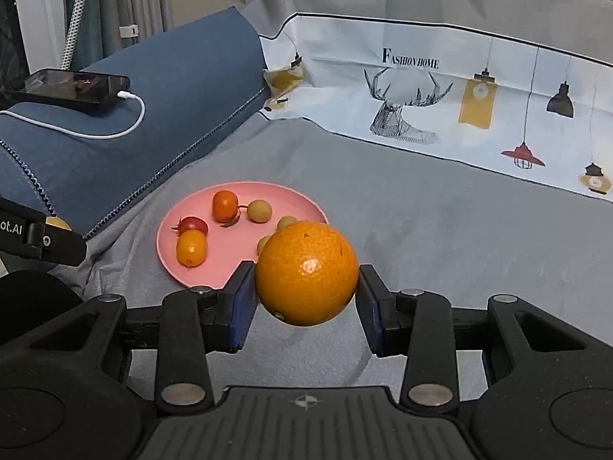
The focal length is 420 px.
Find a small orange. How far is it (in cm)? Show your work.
Location: (192, 247)
Edges: (191, 230), (191, 267)
Span in pixels = 267 - 230 = 37 px
Actual span ≈ 4.1 cm
Distance = focal length * actual span / span in pixels = 420 * 4.1 / 37 = 46.5 cm
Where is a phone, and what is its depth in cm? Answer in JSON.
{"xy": [76, 90], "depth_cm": 45.0}
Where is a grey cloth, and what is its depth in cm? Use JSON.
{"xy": [579, 275], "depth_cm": 42.7}
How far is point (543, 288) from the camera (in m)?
0.42
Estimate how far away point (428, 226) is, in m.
0.52
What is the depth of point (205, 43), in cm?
67.0
